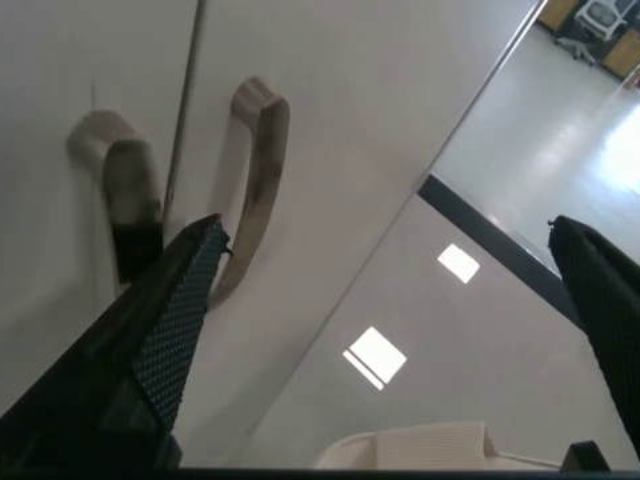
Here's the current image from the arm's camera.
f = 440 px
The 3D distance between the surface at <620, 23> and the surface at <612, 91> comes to 0.6 m.
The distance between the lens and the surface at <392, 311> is 1.2 m.
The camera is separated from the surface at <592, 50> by 3.7 m.
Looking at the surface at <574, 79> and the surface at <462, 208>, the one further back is the surface at <574, 79>.
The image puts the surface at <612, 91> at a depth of 3.8 m.
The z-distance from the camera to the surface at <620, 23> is 3.5 m.
